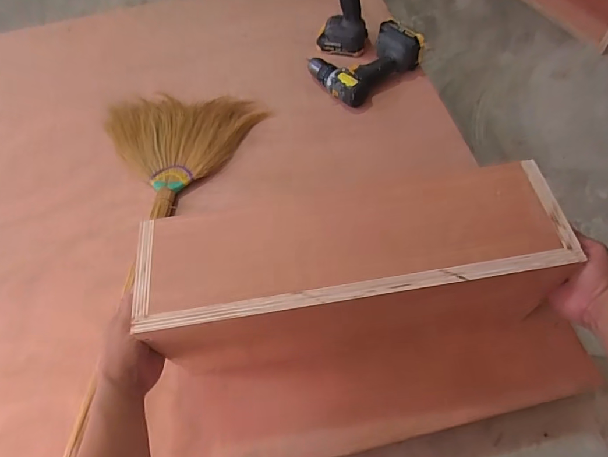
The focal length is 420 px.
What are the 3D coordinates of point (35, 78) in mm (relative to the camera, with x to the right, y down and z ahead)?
(-650, -364, 1015)

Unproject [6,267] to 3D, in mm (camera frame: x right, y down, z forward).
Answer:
(-568, 75, 800)

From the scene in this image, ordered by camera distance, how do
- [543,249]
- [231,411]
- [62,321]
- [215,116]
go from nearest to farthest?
[543,249] → [231,411] → [62,321] → [215,116]

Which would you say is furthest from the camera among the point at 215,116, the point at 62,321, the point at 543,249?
the point at 215,116

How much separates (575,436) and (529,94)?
2.467 ft

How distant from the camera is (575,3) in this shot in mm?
1106

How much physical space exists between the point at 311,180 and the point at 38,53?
82.1 cm

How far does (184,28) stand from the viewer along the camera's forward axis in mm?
1155

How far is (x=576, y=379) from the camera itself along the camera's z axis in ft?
1.97

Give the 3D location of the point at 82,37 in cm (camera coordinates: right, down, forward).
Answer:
(-59.7, -51.5, 113.0)

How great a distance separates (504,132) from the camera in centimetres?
97.0

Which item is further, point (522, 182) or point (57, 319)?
point (57, 319)

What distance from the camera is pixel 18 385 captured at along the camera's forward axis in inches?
26.62

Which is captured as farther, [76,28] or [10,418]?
[76,28]

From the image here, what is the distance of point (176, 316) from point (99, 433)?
0.13 meters

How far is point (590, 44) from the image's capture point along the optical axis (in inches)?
42.82

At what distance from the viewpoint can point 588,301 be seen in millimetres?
463

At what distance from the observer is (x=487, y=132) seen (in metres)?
0.97

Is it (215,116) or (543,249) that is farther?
(215,116)

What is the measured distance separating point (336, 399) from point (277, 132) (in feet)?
1.81

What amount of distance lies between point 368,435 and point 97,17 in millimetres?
1283

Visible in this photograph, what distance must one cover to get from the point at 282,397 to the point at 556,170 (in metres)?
0.74

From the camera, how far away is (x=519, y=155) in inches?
36.77
